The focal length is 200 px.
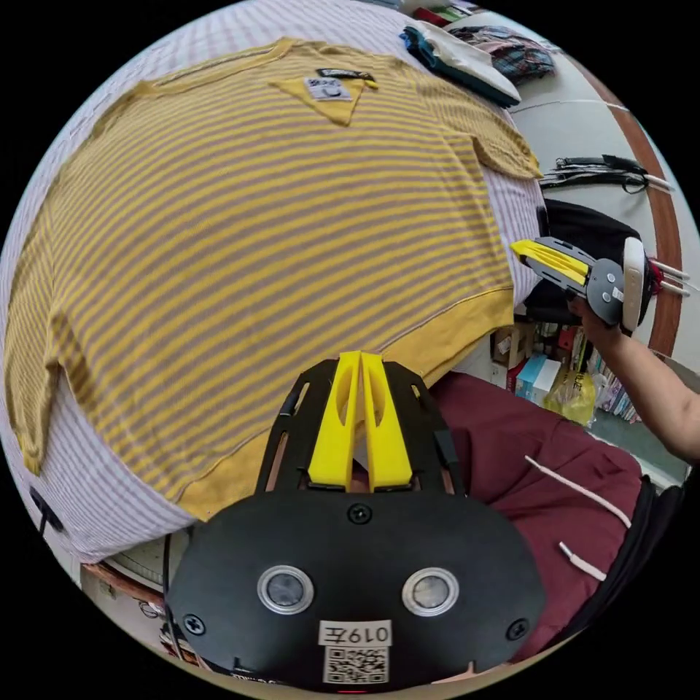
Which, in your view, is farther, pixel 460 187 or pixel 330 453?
pixel 460 187

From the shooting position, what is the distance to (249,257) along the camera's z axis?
0.399ft

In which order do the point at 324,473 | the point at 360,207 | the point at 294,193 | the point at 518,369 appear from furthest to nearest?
the point at 518,369 → the point at 360,207 → the point at 294,193 → the point at 324,473

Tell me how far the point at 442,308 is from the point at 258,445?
219 millimetres

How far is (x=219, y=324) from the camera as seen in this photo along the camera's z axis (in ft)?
0.408

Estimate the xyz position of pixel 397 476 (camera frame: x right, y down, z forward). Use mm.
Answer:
(15, 40, 60)

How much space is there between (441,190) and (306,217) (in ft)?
0.515

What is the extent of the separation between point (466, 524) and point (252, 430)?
0.159 metres

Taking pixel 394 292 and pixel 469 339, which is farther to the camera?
pixel 469 339

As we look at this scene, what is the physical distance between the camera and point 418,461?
0.064 m

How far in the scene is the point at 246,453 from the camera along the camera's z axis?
15.1 centimetres

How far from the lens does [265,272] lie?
0.129 m

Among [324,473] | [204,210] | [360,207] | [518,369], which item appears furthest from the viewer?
[518,369]

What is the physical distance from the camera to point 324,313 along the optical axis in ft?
0.508

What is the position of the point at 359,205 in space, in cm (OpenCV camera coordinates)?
(0.6, -12.2, 14.3)

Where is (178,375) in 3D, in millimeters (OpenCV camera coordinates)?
(-127, 15, 117)

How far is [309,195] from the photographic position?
0.126 m

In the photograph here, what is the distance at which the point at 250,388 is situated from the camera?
14.3cm

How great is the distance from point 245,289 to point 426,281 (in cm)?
16.0

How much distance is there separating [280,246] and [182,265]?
0.071 meters

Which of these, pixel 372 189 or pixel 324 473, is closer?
pixel 324 473

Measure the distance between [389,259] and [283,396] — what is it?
14.6 cm

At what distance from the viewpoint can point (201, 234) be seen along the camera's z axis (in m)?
0.102
